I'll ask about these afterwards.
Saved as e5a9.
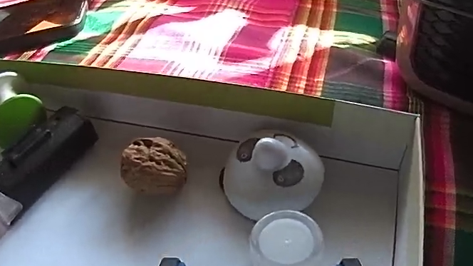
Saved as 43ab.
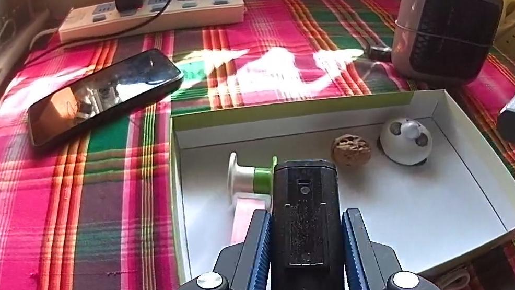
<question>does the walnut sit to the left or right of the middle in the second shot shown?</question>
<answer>right</answer>
